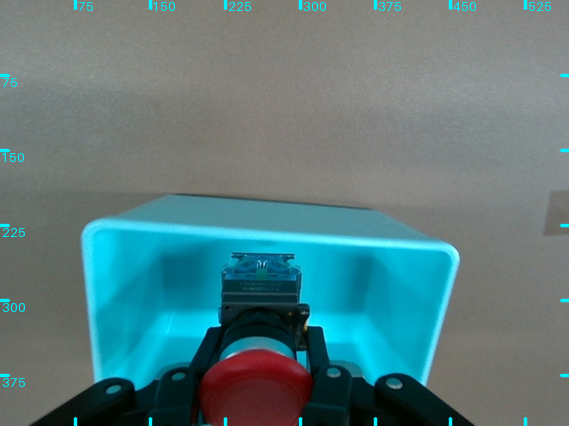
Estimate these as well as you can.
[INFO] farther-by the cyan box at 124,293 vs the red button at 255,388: 0.058 meters
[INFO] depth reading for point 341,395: 0.103 meters
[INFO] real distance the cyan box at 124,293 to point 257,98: 0.120 meters
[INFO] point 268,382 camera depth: 0.110 meters
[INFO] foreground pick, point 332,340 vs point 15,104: point 15,104
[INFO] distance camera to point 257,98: 0.183 meters
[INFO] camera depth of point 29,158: 0.184 meters
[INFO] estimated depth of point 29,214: 0.194 meters
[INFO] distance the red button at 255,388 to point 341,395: 0.027 meters
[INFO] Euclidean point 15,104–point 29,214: 0.060 meters
